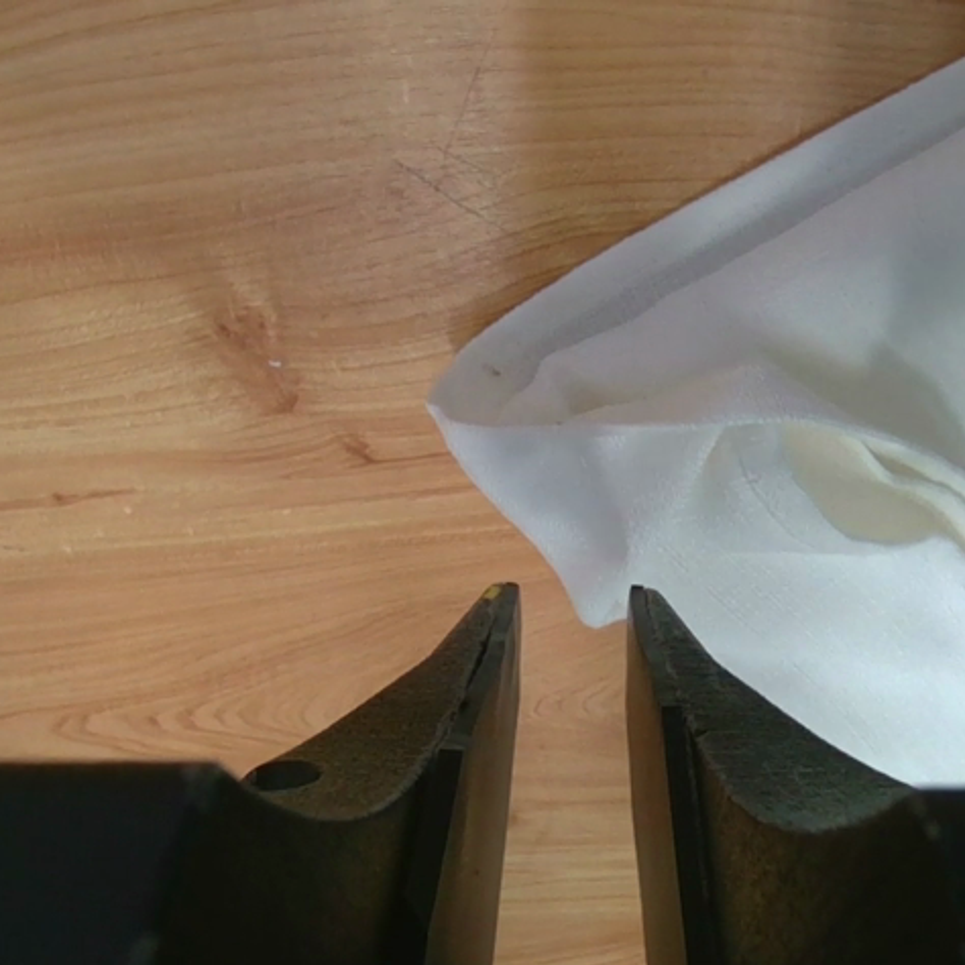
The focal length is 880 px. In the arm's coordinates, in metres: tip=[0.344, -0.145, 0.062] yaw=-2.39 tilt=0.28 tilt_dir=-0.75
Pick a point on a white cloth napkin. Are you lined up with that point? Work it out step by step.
White cloth napkin: at (953, 406)
Going straight down, the gripper lands at: (577, 520)
Gap right in the picture ~ 0.079 m
Gap up in the picture ~ 0.011 m
Picture right, in the arm's axes = (cos(yaw), sin(yaw)) = (cos(-2.39), sin(-2.39)) = (-0.731, -0.683)
Picture up, in the arm's axes = (-sin(yaw), cos(yaw)) = (0.683, -0.731)
Move = gap right * picture right + gap up * picture up = 0.079 * (-0.731, -0.683) + 0.011 * (0.683, -0.731) = (-0.050, -0.062) m
Target = tip + move = (0.344, -0.145) + (-0.050, -0.062) = (0.294, -0.207) m
Length of the move = sqrt((-0.050)**2 + (-0.062)**2) = 0.080 m
Lined up (within 0.02 m)? 0.080 >= 0.02, so no
